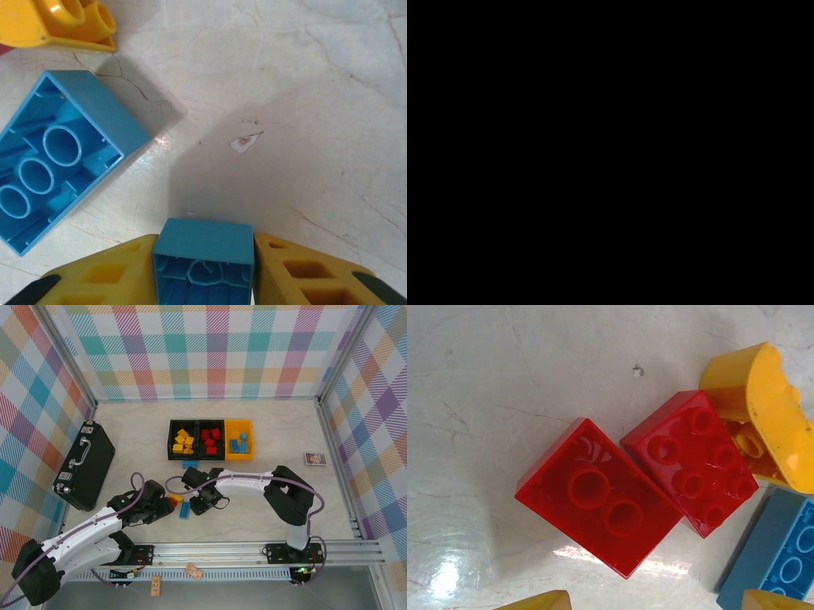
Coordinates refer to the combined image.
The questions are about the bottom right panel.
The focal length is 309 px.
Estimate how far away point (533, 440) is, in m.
0.109
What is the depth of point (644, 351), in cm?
11.5
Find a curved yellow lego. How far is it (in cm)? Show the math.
Pixel: (776, 420)
Edge pixels: (730, 352), (797, 491)
Span in the image = sqrt((797 - 730)^2 + (491 - 352)^2) = 154 px
Real span ≈ 5.7 cm
Depth = focal length * real span / span in the image = 309 * 5.7 / 154 = 11.4 cm
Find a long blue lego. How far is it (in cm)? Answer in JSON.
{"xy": [784, 556], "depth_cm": 13.9}
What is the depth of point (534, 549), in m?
0.118
